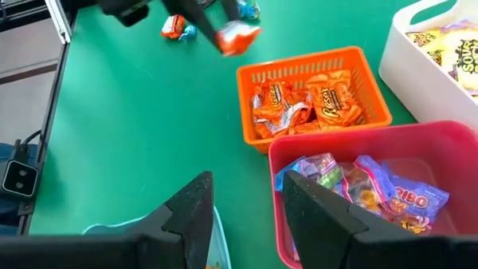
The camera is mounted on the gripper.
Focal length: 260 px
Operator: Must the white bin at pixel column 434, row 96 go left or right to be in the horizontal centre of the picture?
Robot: left
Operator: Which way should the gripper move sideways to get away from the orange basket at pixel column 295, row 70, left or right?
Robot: left
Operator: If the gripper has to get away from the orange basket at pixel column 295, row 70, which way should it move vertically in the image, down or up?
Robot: down
